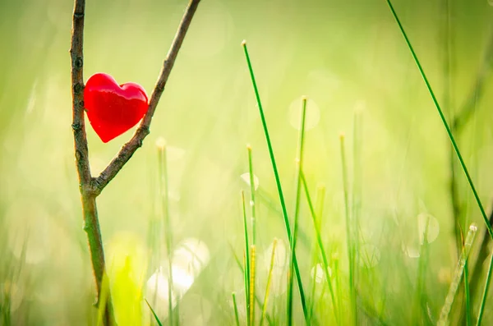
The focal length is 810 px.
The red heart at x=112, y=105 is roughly 2.0cm across.
